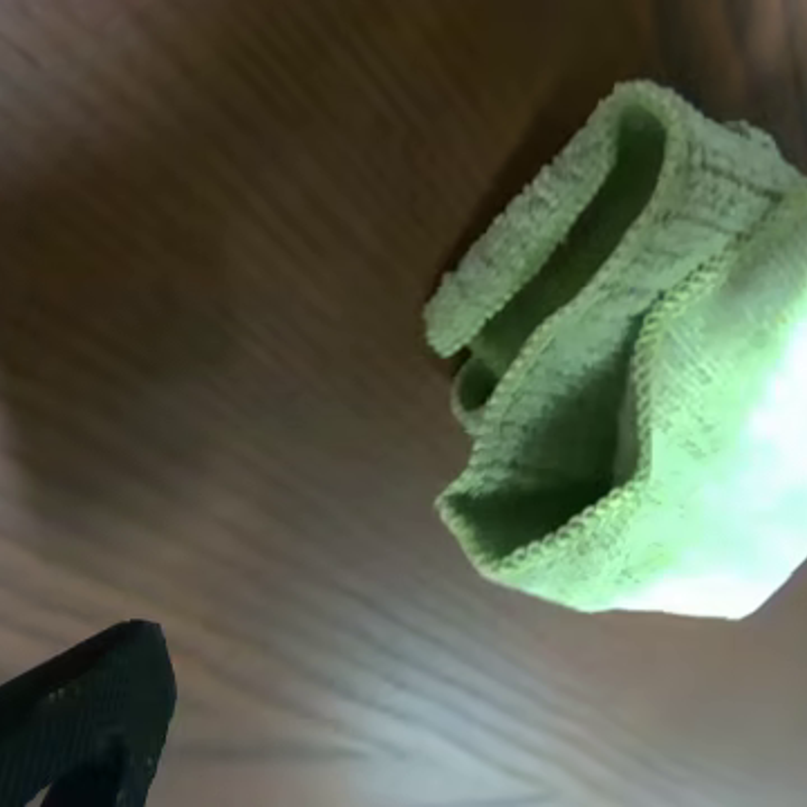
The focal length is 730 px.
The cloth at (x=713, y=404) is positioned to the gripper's right.
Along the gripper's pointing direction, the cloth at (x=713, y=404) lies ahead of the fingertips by 5.3 cm.
